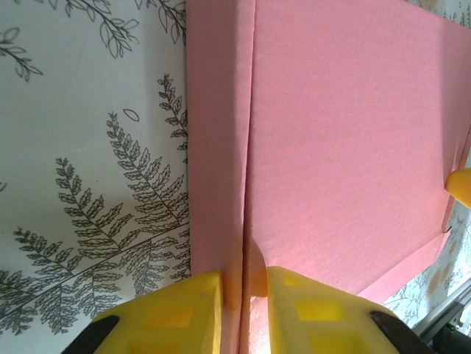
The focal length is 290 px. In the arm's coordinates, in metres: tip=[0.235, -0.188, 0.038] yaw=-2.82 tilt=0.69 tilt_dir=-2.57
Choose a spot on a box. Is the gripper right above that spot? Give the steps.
Box: pixel (346, 147)
Where the gripper would land: (243, 282)
Gap right in the image: about 0.047 m
Gap up in the image: about 0.039 m
Image right, in the arm's axes = (cos(yaw), sin(yaw)) = (cos(-2.82), sin(-2.82)) = (-0.949, -0.316)
Image up, in the arm's axes = (-sin(yaw), cos(yaw)) = (0.316, -0.949)
Move = gap right * image right + gap up * image up = 0.047 * (-0.949, -0.316) + 0.039 * (0.316, -0.949) = (-0.032, -0.052) m
New position = tip + move = (0.235, -0.188) + (-0.032, -0.052) = (0.203, -0.240) m
Distance to move = sqrt((-0.032)^2 + (-0.052)^2) = 0.061 m
Lined up (within 0.02 m)? 0.061 >= 0.02, so no
